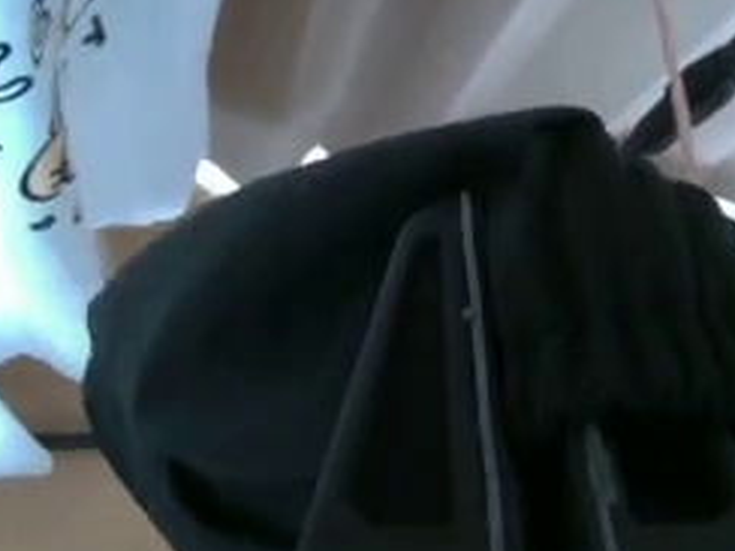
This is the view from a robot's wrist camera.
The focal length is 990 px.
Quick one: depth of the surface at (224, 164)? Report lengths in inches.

roughly 50.7in

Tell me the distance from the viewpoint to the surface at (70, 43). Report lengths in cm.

roughly 64.1cm

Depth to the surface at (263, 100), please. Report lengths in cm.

roughly 110.9cm

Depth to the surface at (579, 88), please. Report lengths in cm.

roughly 117.0cm

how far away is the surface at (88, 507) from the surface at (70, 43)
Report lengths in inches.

roughly 29.1in

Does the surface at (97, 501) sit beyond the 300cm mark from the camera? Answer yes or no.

no

